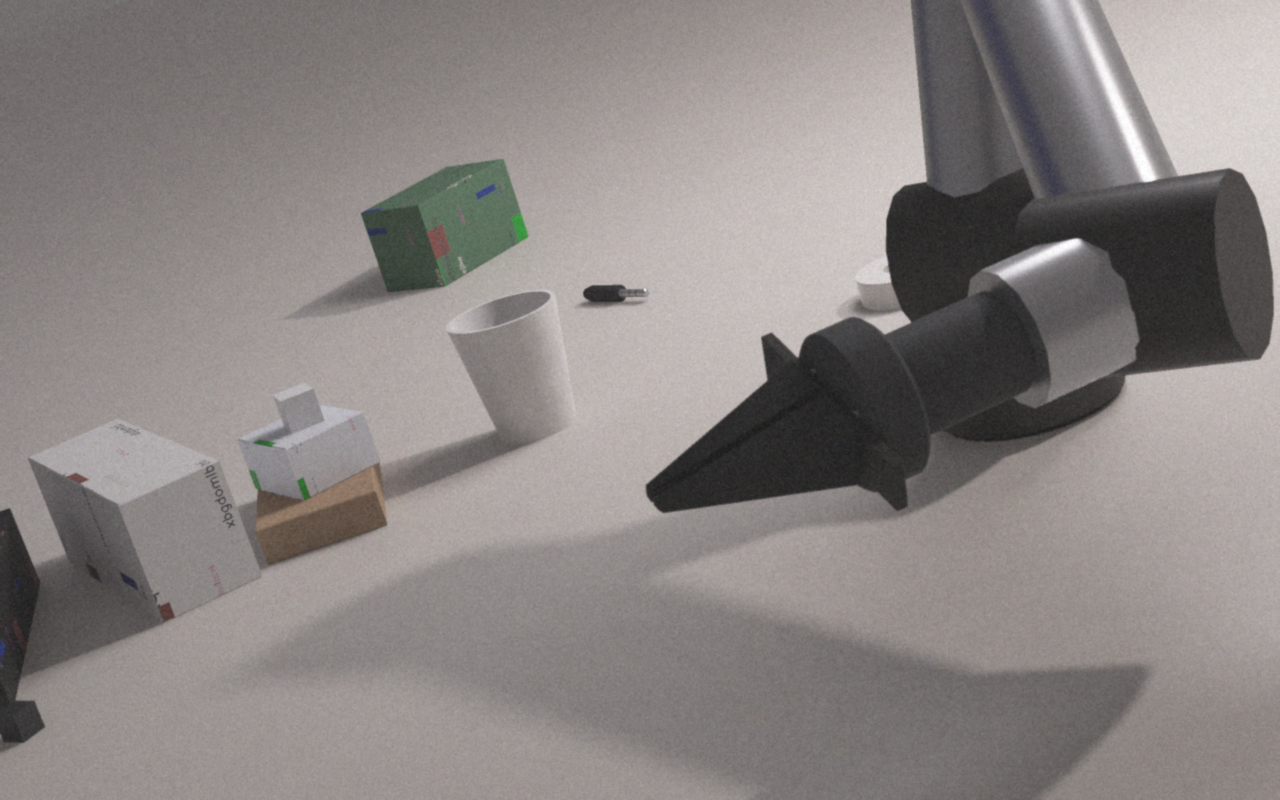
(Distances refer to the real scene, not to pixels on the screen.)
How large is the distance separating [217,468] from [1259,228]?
2.187 ft

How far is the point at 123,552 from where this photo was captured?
4.712ft

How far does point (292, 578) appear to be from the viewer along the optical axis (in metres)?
1.427

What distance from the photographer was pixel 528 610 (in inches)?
49.76

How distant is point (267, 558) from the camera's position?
1.462 metres

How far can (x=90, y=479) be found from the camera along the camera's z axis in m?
1.469

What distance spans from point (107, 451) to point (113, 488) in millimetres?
93

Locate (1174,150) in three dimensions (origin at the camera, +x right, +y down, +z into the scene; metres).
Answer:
(0.393, -0.184, 1.743)

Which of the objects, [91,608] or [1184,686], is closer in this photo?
[1184,686]

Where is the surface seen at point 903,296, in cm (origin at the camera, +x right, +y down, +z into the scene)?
(14.4, -5.7, 129.4)

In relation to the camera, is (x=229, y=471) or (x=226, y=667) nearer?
(x=226, y=667)

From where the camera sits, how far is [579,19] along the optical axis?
330.4 cm

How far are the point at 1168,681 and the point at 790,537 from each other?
31.0cm

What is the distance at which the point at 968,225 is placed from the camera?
1.267m

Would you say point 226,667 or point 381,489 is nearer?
point 226,667

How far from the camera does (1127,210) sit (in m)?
0.998

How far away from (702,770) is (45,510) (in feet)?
2.787

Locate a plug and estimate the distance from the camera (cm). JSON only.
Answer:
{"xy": [612, 293], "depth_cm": 180.1}
